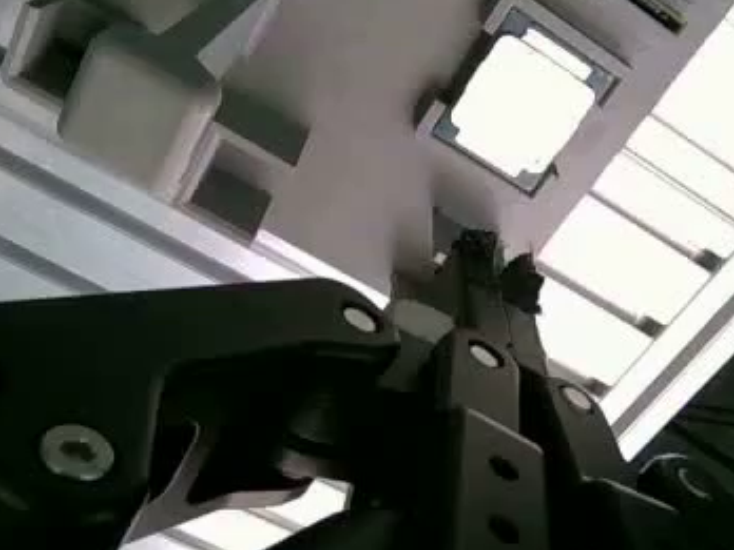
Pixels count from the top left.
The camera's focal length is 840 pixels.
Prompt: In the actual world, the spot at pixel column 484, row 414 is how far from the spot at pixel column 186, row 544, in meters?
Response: Estimated: 0.394 m.

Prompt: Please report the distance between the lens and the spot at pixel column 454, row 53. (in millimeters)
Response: It's 323 mm away.

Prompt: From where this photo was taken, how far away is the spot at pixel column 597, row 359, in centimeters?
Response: Depth: 38.8 cm.

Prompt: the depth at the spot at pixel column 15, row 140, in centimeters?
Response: Somewhere near 35.8 cm.

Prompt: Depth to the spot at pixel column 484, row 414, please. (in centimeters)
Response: The camera is 10.5 cm from the spot at pixel column 484, row 414.

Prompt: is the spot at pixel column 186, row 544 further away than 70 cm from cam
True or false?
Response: false

